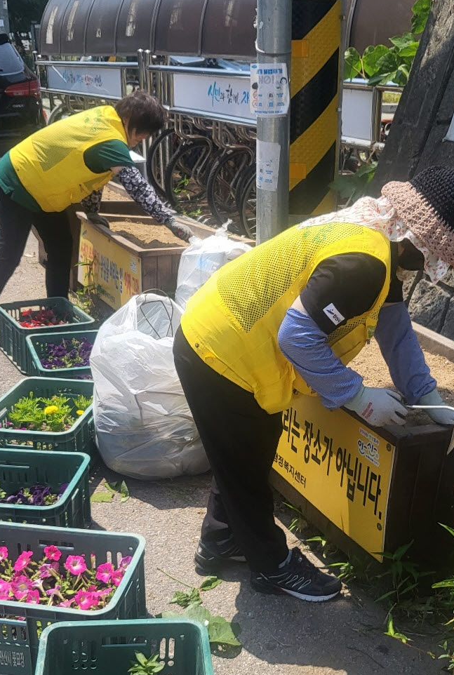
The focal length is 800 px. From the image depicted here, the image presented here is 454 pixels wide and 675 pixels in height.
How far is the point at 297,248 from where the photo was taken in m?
2.36

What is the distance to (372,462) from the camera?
2635 millimetres

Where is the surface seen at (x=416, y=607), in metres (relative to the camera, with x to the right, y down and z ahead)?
(0.64, 0.92, 2.71)

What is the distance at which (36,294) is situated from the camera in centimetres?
633

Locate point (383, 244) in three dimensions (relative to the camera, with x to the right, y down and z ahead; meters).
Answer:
(0.44, -0.26, 2.24)

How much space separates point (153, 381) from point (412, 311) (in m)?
1.49

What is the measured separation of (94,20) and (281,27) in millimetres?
10118

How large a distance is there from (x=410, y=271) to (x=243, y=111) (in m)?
5.34

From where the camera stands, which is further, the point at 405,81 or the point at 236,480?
the point at 405,81

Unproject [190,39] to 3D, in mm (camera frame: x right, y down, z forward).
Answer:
(-428, -3505, 9445)

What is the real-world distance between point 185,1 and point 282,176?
680 cm

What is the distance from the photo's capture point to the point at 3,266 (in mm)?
5091

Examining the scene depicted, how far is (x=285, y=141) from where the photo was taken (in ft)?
12.0

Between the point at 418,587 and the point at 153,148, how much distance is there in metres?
7.92

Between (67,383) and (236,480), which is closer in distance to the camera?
(236,480)

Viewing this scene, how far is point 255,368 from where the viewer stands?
2.47 metres

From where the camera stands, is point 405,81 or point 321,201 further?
point 405,81

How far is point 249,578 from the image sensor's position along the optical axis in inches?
118

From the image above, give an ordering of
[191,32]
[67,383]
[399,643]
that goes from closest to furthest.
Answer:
[399,643] < [67,383] < [191,32]

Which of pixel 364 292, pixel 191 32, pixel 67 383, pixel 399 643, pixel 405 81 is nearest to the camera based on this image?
pixel 364 292

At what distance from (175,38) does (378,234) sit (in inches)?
328

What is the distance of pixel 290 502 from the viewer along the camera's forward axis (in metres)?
3.34

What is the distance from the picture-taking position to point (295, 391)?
8.75 feet
